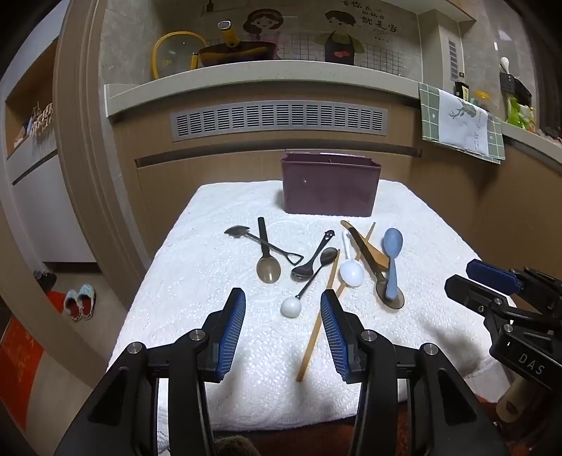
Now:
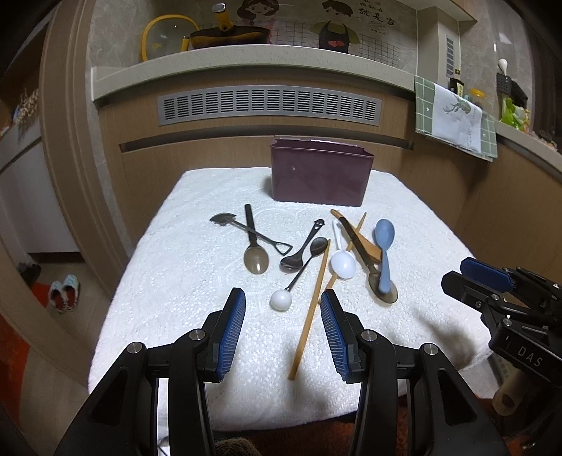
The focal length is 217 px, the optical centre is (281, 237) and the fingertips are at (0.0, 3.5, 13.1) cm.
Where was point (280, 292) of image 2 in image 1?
[290, 299]
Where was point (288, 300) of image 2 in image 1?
[297, 307]
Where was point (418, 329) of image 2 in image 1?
[424, 334]
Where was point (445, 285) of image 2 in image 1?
[448, 289]
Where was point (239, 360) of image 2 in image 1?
[249, 362]
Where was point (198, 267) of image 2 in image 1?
[213, 276]
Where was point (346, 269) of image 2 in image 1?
[354, 277]
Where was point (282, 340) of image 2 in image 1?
[291, 344]
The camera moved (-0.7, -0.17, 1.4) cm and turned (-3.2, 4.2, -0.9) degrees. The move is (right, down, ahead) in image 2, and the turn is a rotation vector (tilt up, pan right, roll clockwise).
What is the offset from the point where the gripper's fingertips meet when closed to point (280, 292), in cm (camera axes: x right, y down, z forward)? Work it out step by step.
Match in image 1: (290, 299)
Lens distortion: small
Corrected for the turn = (290, 299) rotated by (3.2, -4.2, 0.9) degrees = (273, 286)
Parallax in x = 273 − 280 = -7 px, too small to triangulate
Depth ≈ 21.6 cm
Right of the camera ≈ -0.2 cm
Down from the camera ≈ 5.6 cm
Offset = (right, down, depth) − fingertips = (-0.2, 5.6, 21.6) − (0.0, 3.5, 13.1) = (-0.2, 2.1, 8.5) cm
If I closed now, would that point be between the fingertips? no
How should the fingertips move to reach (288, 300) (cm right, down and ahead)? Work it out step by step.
Match in image 1: (297, 307)
Lens distortion: small
Corrected for the turn = (297, 307) rotated by (3.2, -4.2, 0.9) degrees = (280, 294)
Parallax in x = 280 − 288 = -8 px, too small to triangulate
Depth ≈ 21.3 cm
Right of the camera ≈ 0.7 cm
Down from the camera ≈ 6.5 cm
Offset = (right, down, depth) − fingertips = (0.7, 6.5, 21.3) − (0.0, 3.5, 13.1) = (0.7, 3.0, 8.2) cm
If I closed now, would that point be between the fingertips? no
